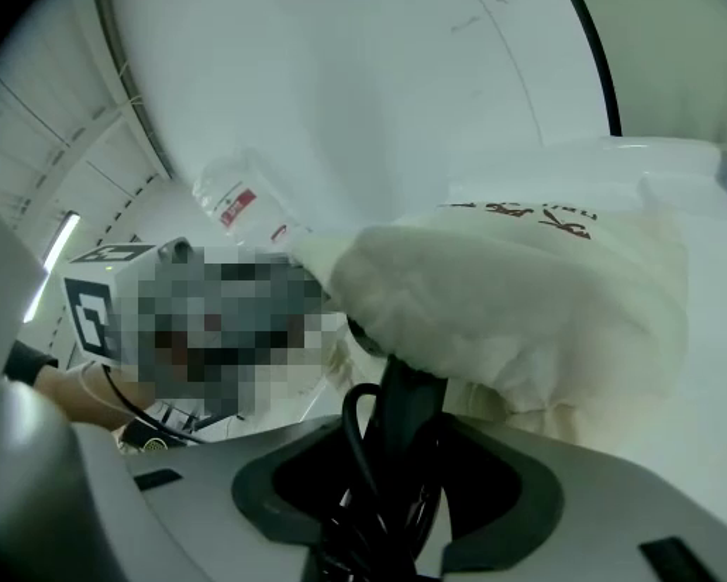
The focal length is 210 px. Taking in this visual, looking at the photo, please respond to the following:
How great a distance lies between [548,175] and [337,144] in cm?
46.7

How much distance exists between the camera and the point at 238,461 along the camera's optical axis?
1.96 inches

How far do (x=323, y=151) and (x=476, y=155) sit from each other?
1.359 feet

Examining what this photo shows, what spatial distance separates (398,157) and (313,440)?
1.589ft

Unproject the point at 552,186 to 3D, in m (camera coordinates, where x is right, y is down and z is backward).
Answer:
(0.246, -0.148, -0.205)

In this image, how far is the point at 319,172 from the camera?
62.7 centimetres

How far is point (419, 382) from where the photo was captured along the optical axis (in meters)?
0.09

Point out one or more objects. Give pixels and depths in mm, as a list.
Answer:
- black hair dryer (407, 392): 87 mm

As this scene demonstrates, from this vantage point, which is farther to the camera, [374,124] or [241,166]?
[241,166]

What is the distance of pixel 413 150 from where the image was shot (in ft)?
1.21

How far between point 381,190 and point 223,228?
798mm

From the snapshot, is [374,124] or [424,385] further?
[374,124]

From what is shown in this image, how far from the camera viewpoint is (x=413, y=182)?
0.43 m

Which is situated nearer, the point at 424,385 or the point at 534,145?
the point at 424,385

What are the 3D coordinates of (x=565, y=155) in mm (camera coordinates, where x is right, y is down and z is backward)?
(251, -185, -178)

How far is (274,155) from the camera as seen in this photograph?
0.70m

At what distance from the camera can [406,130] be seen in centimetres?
34.3

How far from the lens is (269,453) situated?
0.06 metres
